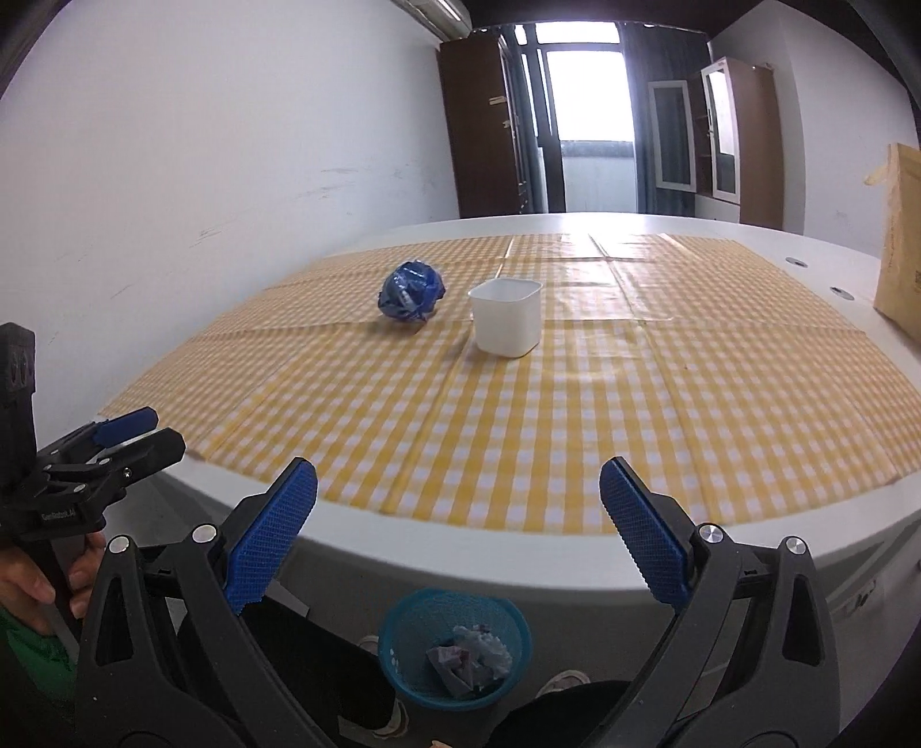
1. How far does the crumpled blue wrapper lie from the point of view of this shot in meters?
Maybe 0.395m.
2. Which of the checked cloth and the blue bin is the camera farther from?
The more distant is the blue bin.
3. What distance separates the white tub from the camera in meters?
0.305m.
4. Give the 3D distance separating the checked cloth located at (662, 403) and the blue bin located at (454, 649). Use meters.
About 0.660m, straight-line.
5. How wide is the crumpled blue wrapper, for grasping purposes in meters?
I'd put it at 0.067m.
